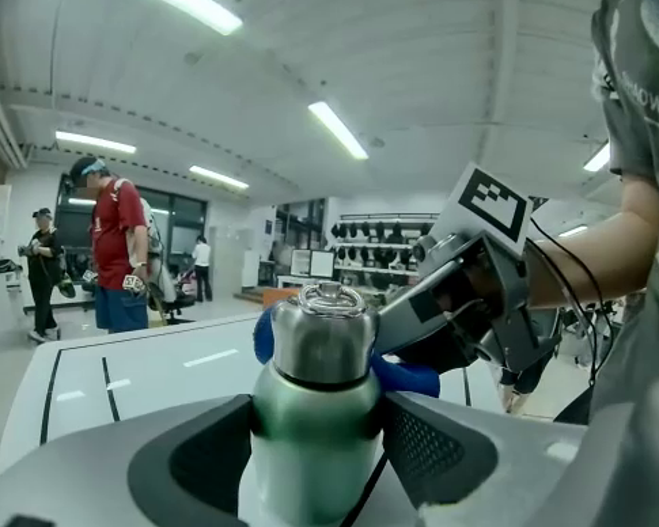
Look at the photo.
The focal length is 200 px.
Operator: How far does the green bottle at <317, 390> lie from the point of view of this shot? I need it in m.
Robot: Around 0.065 meters.
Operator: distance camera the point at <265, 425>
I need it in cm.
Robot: Around 6.7 centimeters.
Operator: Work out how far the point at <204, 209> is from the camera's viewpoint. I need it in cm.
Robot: Around 478.8 centimeters.
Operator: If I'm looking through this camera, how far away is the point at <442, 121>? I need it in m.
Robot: Around 2.243 meters.
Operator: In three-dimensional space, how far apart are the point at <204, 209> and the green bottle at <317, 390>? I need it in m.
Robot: Around 5.887 meters.
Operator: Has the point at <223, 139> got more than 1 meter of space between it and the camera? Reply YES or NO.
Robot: YES.
